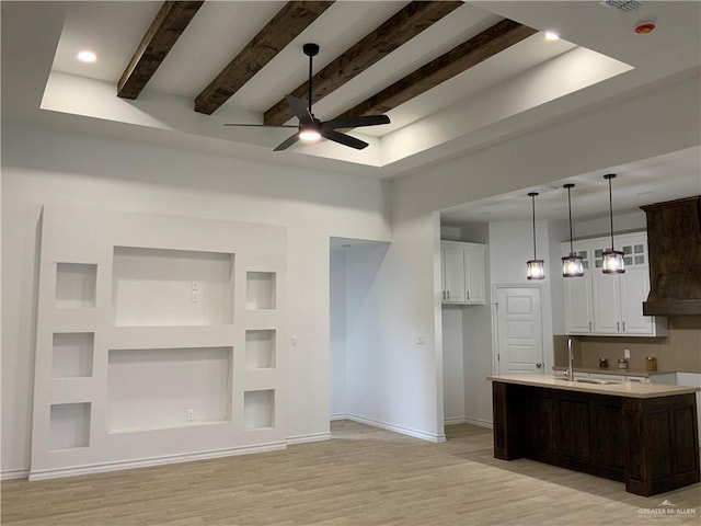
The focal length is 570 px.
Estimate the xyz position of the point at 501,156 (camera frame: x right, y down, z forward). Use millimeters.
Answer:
(1680, -1191, 6352)

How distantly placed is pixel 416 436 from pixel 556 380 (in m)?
2.13

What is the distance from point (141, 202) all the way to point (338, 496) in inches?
146

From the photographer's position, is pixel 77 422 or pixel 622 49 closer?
pixel 622 49

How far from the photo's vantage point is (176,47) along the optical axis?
4.91m

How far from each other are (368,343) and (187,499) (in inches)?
153

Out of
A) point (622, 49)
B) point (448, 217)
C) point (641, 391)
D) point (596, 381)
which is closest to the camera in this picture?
point (622, 49)

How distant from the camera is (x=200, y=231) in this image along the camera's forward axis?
6.41 m

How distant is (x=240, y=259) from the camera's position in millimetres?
6590

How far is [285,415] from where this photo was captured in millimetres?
6727

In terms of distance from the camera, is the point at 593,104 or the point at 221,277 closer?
the point at 593,104

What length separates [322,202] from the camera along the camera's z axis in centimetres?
740

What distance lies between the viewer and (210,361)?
21.3 ft

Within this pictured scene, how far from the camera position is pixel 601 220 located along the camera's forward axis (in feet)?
26.7

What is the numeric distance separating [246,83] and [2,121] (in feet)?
7.92

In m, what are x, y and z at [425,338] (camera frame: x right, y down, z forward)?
(0.95, 0.95, 7.20)

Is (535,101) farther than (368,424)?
No

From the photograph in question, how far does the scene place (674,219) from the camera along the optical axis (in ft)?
22.9

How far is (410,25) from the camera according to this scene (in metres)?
4.32

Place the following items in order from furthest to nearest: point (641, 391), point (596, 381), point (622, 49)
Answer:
point (596, 381) → point (641, 391) → point (622, 49)

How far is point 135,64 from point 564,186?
4.46 m

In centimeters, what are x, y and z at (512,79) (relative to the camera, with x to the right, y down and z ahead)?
(155, -175, 545)

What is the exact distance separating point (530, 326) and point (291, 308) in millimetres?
3507
